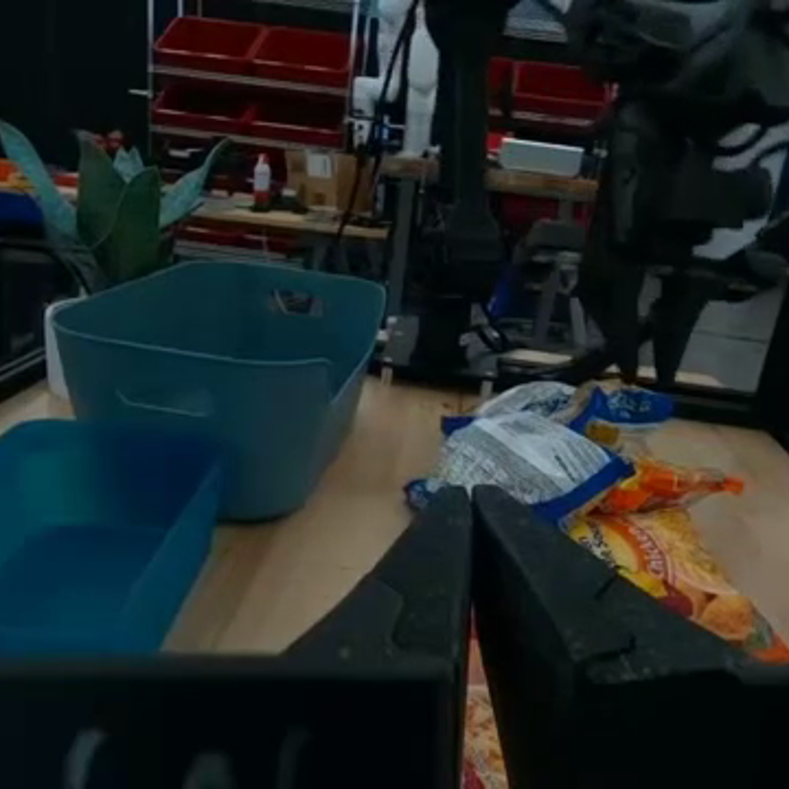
- Which way should the end effector shift to line up with the teal bin at column 222, row 373, left or right?
- left
- How far forward, along the gripper's axis, is the teal bin at column 222, row 373 from the tips of the jaws?
- 29.9cm
